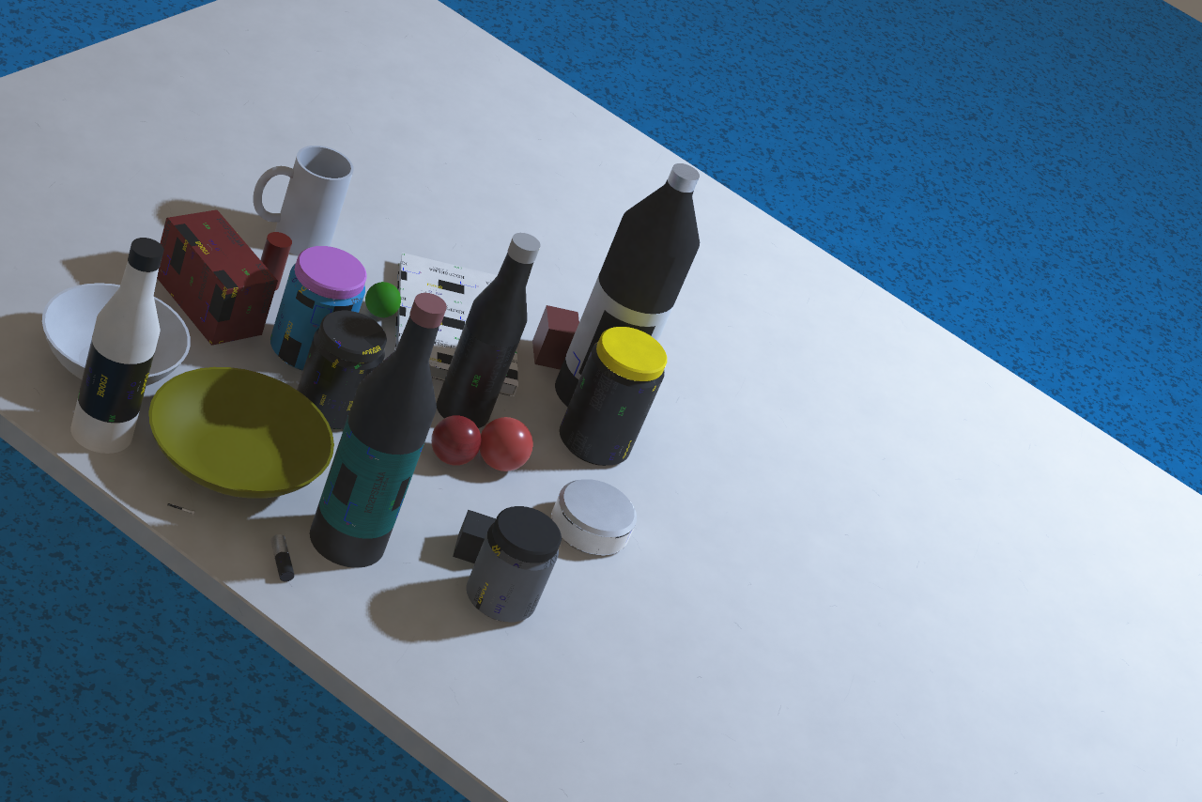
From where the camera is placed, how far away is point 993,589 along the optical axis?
2404 mm

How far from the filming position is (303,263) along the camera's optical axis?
225.0 cm

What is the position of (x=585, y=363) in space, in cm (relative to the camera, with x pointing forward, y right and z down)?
(236.8, -1.7, -4.1)

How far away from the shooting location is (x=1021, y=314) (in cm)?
465.4

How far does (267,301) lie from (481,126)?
0.60m

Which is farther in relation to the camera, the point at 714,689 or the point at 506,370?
the point at 506,370

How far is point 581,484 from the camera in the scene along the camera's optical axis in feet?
7.39

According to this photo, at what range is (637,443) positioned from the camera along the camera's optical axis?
2.40 metres

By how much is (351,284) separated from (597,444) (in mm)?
314

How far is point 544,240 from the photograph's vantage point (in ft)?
8.68

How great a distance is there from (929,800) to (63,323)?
989 mm

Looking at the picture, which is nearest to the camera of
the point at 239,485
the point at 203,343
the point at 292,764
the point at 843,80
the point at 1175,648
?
the point at 239,485

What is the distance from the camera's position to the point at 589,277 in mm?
2616

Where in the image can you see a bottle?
(639, 271)

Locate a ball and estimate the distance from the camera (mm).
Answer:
[455, 440], 2229 mm

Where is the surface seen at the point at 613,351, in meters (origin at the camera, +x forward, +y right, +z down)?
(2.273, 0.013, -0.052)

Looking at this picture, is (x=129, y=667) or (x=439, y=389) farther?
(x=129, y=667)

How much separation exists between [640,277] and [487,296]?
16.9 centimetres

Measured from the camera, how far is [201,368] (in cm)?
218.7
